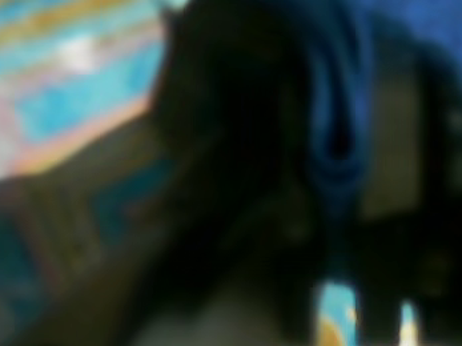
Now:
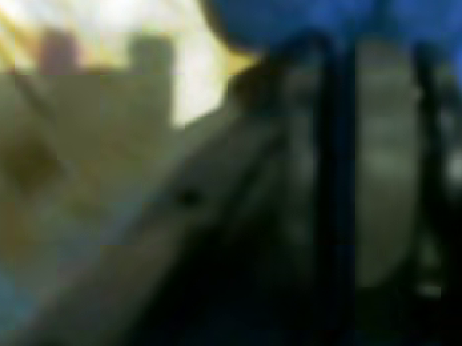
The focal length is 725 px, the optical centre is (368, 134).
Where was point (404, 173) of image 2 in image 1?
moved
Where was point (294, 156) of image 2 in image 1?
on the gripper
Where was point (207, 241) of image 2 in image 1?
on the gripper
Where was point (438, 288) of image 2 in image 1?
on the gripper
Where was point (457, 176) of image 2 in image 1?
on the gripper
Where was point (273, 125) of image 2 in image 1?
on the gripper
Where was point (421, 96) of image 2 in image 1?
on the gripper
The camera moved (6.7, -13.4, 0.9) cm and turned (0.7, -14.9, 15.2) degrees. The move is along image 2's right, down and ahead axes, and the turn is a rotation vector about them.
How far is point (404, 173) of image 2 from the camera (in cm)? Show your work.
Same point in image 1: it moved, so can't triangulate
Estimated depth ≈ 9.6 cm
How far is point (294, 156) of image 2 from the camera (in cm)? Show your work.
Same point in image 1: it moves with the camera, so can't triangulate
Estimated depth ≈ 9.7 cm
